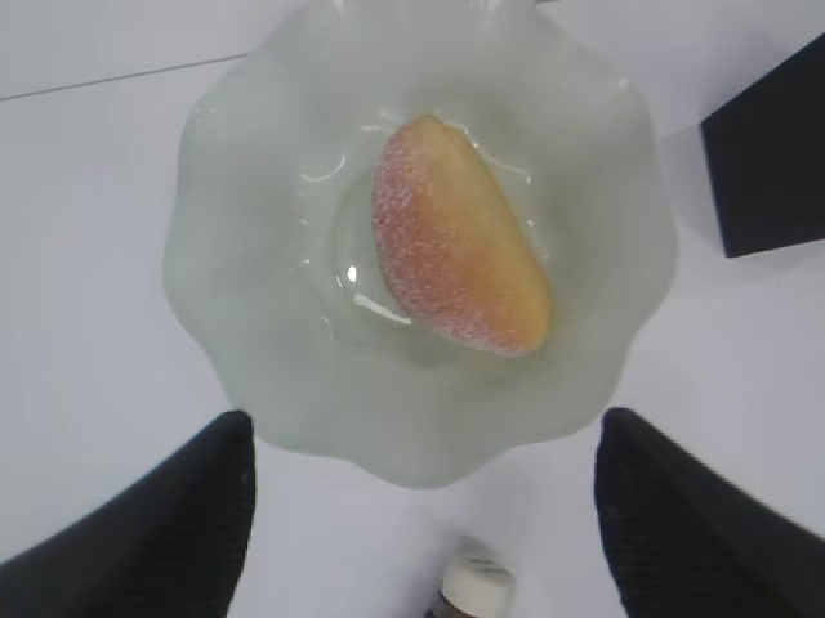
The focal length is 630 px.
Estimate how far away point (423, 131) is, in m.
0.286
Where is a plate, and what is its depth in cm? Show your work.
Pixel: (258, 361)
Edges: (166, 243), (676, 243)
Apparent span = 676 - 166 = 510 px
Actual span ≈ 22.3 cm
Depth = focal length × actual span / apparent span = 630 × 22.3 / 510 = 27.5 cm
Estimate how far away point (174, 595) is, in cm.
8.6
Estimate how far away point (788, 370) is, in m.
0.327
